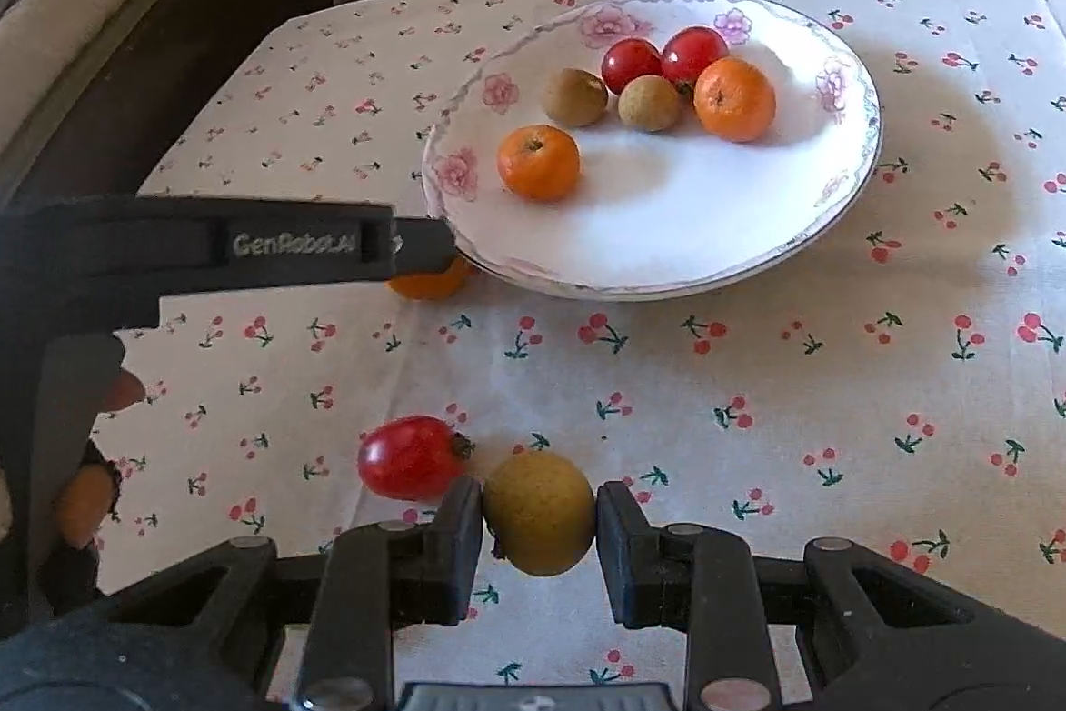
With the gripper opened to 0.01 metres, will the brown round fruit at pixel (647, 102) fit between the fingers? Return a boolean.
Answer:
false
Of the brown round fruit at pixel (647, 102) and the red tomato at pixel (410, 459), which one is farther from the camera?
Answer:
brown round fruit
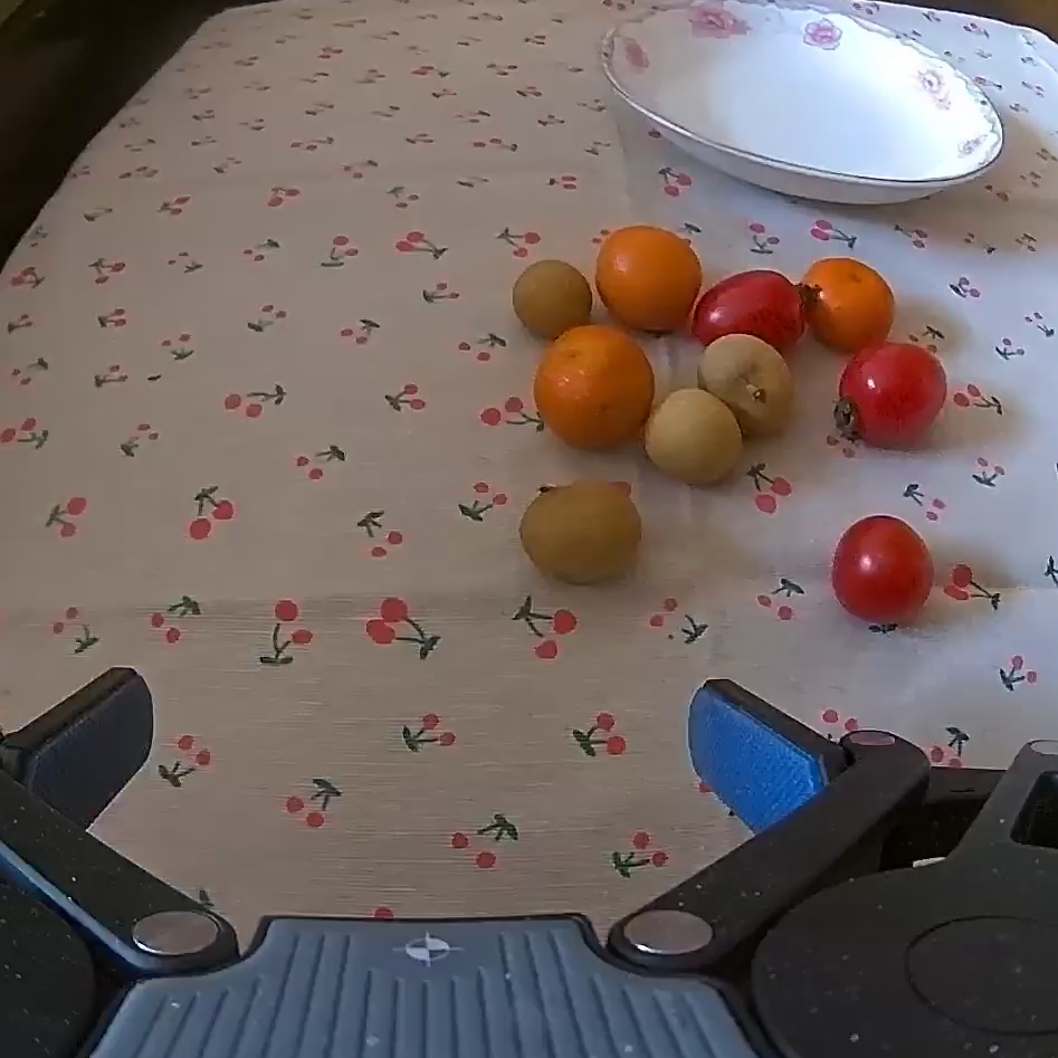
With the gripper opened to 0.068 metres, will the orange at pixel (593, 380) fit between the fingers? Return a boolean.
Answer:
true
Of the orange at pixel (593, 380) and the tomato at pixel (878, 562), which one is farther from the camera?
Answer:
orange
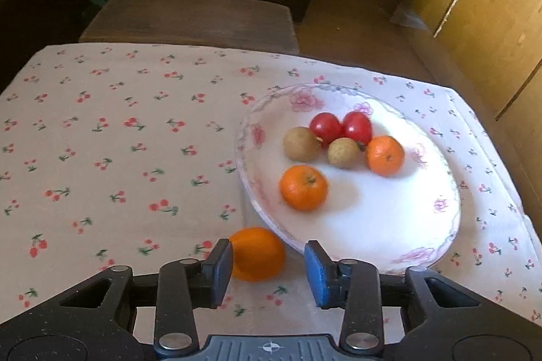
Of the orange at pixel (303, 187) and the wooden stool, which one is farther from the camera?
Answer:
wooden stool
